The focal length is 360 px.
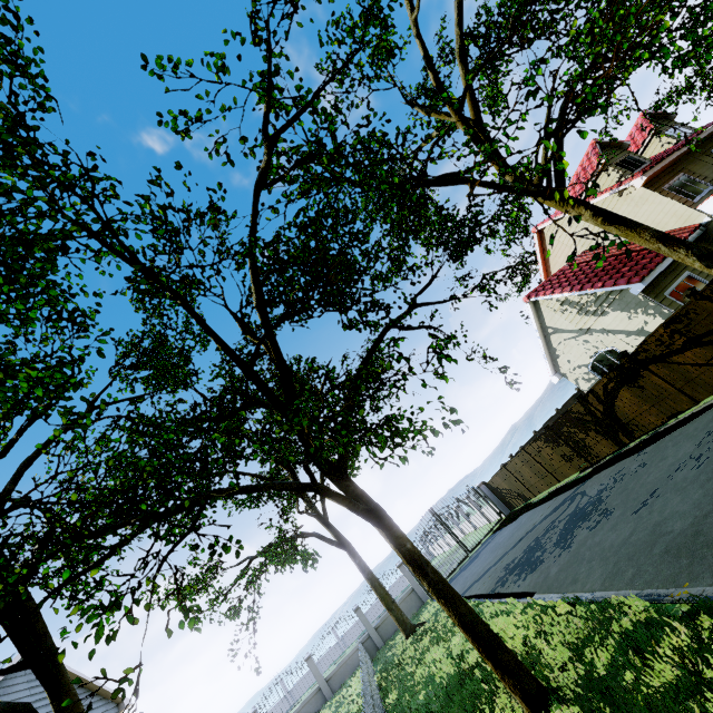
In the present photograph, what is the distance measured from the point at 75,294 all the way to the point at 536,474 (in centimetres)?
2039

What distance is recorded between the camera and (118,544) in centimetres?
458

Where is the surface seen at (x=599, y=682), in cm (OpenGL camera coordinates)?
(304, -407, -445)

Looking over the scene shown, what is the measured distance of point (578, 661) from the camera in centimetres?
509

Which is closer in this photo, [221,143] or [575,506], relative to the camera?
[221,143]

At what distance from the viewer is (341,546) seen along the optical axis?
707 inches

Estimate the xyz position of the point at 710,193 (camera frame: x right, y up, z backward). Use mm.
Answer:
(15185, 7007, -15305)

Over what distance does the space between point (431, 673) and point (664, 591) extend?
7.42 meters

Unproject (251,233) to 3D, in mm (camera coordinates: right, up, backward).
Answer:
(-1898, 2219, -6426)

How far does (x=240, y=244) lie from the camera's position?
333 inches

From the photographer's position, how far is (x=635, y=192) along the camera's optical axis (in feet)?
52.2

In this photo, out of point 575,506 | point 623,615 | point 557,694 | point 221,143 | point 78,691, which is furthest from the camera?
point 78,691

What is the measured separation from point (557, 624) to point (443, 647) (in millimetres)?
6361

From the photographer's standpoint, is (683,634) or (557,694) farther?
(557,694)

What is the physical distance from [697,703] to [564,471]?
50.1 ft

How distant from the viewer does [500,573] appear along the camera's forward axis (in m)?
13.0

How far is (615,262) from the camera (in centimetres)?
1536

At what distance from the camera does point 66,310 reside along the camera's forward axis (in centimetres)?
707

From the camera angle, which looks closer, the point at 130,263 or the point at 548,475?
the point at 130,263

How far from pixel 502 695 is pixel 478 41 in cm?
2026

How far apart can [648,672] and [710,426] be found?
719 cm

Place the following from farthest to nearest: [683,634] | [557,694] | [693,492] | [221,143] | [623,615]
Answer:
[221,143]
[693,492]
[623,615]
[557,694]
[683,634]

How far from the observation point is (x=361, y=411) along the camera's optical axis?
3.92 metres
